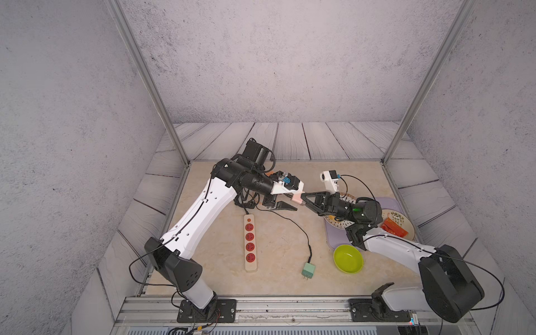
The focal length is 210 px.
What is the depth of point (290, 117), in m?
1.054
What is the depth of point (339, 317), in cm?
73.4
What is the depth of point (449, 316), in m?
0.424
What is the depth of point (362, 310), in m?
0.739
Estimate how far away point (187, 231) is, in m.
0.436
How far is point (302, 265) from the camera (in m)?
0.847
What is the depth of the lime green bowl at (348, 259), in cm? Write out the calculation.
Edge pixels: (336, 249), (360, 269)
True size: about 11.7 cm
Size in the image = sqrt((360 - 336)^2 + (269 - 249)^2) = 31 px
Distance = focal length * true size / size in the image = 210 * 11.7 / 31 = 79.3 cm
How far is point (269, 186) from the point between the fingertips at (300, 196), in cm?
11.2
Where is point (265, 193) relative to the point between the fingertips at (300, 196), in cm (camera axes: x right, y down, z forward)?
-10.4, -1.2, -4.6
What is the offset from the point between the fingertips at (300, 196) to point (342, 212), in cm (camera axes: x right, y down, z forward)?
12.6, 4.8, 0.0
